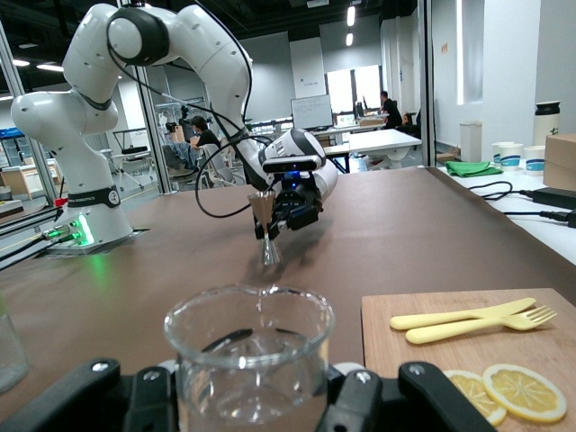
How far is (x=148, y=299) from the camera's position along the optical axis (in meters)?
0.591

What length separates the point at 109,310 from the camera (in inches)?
22.28

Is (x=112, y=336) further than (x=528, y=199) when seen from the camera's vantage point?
No

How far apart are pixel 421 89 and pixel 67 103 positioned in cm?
115.9

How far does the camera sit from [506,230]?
0.672 m

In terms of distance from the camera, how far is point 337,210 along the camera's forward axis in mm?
964

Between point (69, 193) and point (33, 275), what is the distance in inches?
8.65

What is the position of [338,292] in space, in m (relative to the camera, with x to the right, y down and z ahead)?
(0.074, 0.114, 0.531)

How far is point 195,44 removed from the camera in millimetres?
669

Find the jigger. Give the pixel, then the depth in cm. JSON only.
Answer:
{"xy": [265, 222], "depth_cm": 58.0}

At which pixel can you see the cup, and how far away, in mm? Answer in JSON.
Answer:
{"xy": [247, 360], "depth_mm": 100}

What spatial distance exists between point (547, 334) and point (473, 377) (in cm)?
11.3

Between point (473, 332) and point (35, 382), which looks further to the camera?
point (35, 382)

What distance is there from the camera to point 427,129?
4.406 ft

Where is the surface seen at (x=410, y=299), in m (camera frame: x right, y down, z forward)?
(0.157, 0.106, 0.452)

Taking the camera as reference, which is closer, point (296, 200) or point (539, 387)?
point (539, 387)

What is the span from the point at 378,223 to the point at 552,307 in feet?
1.444

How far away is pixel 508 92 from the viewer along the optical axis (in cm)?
263.7

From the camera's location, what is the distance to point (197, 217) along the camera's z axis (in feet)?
3.622
